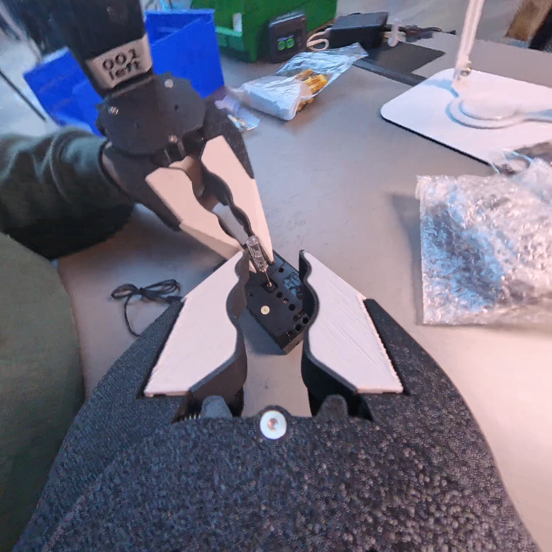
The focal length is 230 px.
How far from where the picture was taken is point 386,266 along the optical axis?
22.2cm

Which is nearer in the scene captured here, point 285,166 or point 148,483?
point 148,483

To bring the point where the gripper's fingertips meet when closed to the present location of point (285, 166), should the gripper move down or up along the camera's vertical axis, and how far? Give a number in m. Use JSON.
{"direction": "up", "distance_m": 0.137}

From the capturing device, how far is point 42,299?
22.8cm

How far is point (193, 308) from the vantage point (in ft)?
0.30

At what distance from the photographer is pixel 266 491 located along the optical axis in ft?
0.14

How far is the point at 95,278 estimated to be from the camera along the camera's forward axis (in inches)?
10.95

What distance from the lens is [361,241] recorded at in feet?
0.79

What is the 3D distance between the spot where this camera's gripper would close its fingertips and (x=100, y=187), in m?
0.23

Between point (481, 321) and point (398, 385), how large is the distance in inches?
6.55

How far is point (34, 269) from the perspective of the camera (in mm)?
242

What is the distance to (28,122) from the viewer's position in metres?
2.46

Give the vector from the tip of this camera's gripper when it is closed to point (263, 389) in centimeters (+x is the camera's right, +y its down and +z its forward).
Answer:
(-1.0, 10.6, 3.4)

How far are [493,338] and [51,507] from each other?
0.811 ft

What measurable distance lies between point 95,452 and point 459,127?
433mm

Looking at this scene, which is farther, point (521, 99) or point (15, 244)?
point (521, 99)

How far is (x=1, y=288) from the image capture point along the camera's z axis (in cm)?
19.6

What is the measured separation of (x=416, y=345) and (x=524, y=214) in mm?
191

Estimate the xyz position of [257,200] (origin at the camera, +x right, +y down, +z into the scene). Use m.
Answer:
(-0.014, -0.057, 0.176)

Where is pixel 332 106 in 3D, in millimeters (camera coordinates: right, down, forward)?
(92, -276, 377)

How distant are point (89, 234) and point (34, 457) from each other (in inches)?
9.55

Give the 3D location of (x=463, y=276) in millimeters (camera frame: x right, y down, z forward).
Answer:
(153, 0, 188)

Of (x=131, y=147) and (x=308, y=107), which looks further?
(x=308, y=107)

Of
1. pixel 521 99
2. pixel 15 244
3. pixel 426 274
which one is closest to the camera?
pixel 426 274

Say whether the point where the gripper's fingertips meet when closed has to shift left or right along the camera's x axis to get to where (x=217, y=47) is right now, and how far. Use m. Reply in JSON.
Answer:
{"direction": "left", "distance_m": 0.109}

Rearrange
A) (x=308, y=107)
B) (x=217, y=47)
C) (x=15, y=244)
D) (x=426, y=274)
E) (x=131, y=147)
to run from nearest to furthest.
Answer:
(x=131, y=147), (x=426, y=274), (x=15, y=244), (x=308, y=107), (x=217, y=47)

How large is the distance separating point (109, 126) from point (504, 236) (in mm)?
296
